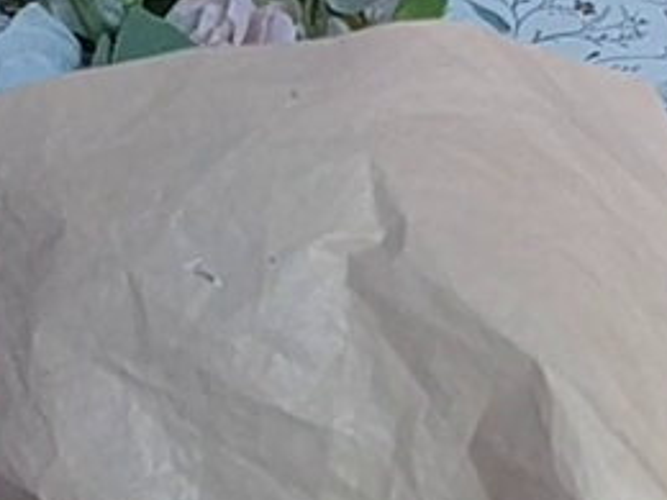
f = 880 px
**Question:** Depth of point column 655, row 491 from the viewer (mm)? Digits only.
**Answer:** 106

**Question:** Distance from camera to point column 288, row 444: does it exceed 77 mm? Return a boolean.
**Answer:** True

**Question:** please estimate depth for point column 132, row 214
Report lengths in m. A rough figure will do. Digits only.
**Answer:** 0.12

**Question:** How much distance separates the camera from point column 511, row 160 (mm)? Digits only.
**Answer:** 133

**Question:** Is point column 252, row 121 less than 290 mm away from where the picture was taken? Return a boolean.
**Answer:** True

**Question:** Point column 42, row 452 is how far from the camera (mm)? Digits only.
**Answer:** 113

